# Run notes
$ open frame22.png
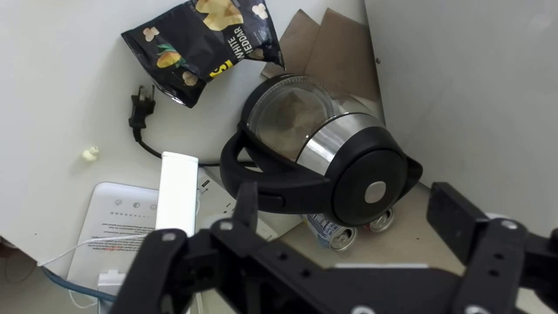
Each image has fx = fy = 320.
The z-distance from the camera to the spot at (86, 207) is 43.9 centimeters.
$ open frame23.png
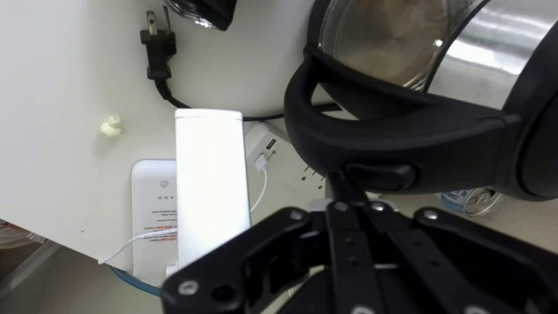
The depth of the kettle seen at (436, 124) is 15.7 centimeters.
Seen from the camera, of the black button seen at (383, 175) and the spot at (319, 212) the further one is the black button seen at (383, 175).
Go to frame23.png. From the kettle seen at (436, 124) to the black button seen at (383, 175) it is 3.5 centimeters.
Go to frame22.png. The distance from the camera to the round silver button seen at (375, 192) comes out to 33.4 centimeters.
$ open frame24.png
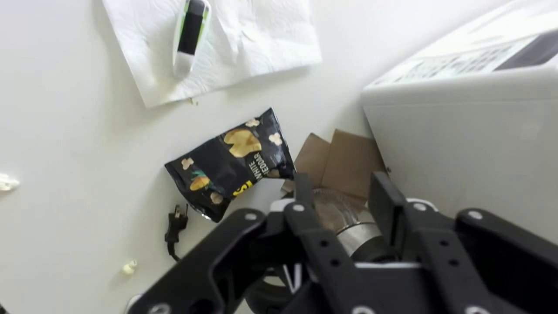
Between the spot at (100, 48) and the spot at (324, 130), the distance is 33.7 centimeters.
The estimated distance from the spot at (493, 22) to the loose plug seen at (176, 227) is 57.2 centimeters.
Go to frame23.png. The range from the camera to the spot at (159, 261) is 39.2 centimeters.
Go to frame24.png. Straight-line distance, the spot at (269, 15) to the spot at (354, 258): 35.4 centimeters.
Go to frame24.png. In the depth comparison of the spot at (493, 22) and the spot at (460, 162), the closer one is the spot at (460, 162).
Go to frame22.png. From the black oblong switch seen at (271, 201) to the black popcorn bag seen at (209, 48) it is 18.8 centimeters.
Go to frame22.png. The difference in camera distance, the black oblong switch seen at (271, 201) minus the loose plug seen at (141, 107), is -8.1 centimeters.
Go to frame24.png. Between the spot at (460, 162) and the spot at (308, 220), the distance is 34.9 centimeters.
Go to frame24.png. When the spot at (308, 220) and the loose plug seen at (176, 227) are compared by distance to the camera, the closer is the spot at (308, 220).
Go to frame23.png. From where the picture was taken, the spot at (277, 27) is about 29.6 centimeters away.
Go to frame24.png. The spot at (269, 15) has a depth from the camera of 46.9 centimeters.
